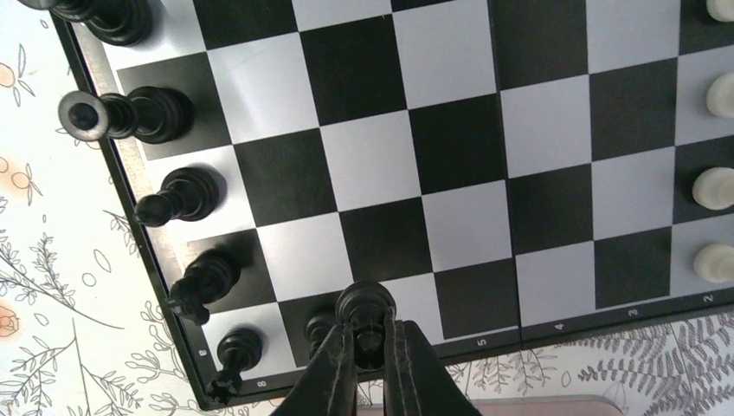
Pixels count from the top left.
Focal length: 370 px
I'd like the distance from the camera to the spot at <545, 250>. I need it in cm. Roughly is fine. Return JSON.
Answer:
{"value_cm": 15}
Give the depth of the spot at <131, 264> relative to the camera. I need it in cm. Roughly is fine. Return JSON.
Answer:
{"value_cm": 16}
Estimate the camera's range to the spot at <370, 129>. I need it in cm. Roughly is fine. Return JSON.
Answer:
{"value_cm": 13}
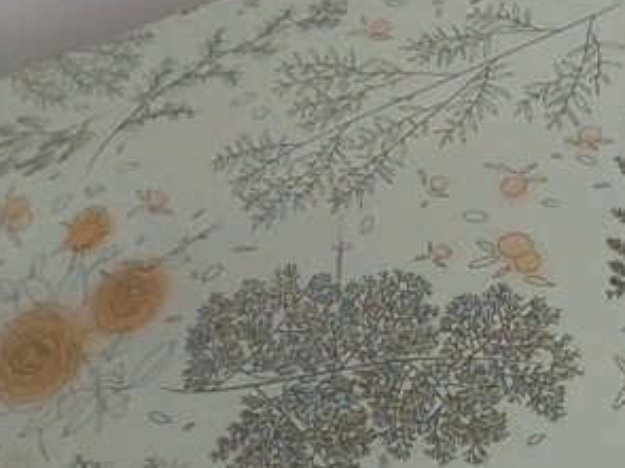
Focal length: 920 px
I'd like the distance from the camera to the spot at <49, 151>. I need it in cm. Roughly is fine. Return JSON.
Answer:
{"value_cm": 39}
Give the depth of the spot at <248, 367> relative to the camera. I need it in cm. Roughly is fine. Return JSON.
Answer:
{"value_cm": 31}
Estimate the camera's range to the spot at <505, 11>. I need it in cm. Roughly is fine. Return JSON.
Answer:
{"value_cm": 37}
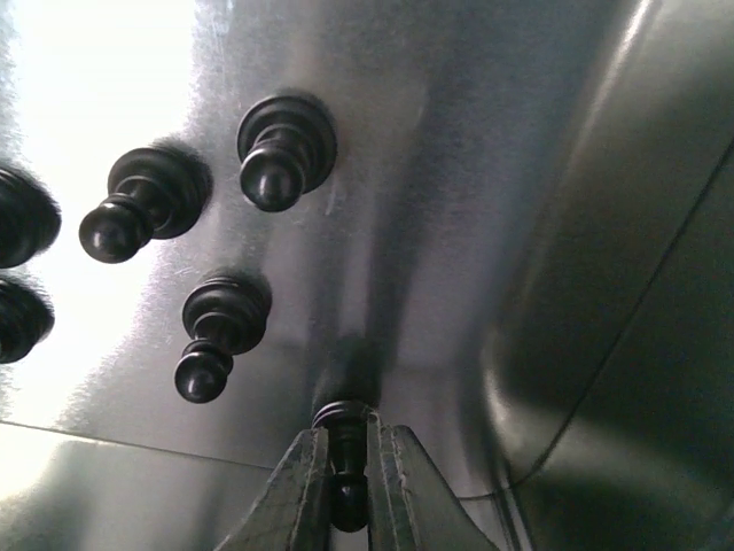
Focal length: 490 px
I'd like the distance from the camera to the spot at <227, 192>. I need it in cm. Roughly is fine. Return JSON.
Answer:
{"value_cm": 8}
Give the depth of the spot at <233, 170> relative to the camera. I need it in cm. Roughly is fine. Return JSON.
Answer:
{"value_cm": 8}
Estimate the camera's range to the spot at <563, 181>. I need it in cm. Roughly is fine. Return JSON.
Answer:
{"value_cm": 9}
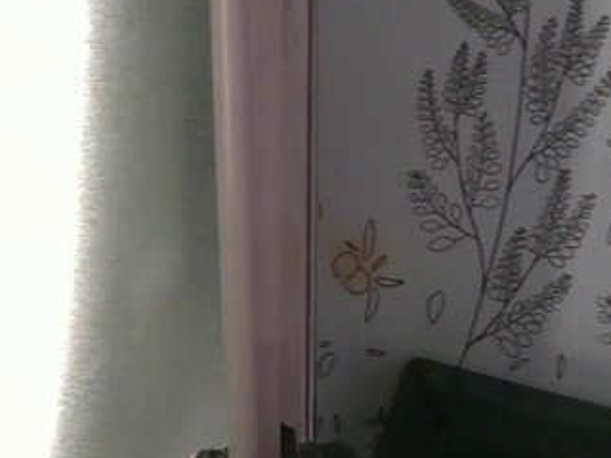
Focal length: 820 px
I'd like the distance from the camera to the spot at <350, 210>. I need it in cm. Roughly is fine. Return JSON.
Answer:
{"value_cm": 15}
Give the depth of the spot at <587, 2> relative to the camera. I need it in cm. Roughly is fine. Return JSON.
Answer:
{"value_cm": 14}
Estimate the camera's range to the spot at <92, 81>. I need it in cm. Roughly is fine. Return JSON.
Answer:
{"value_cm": 12}
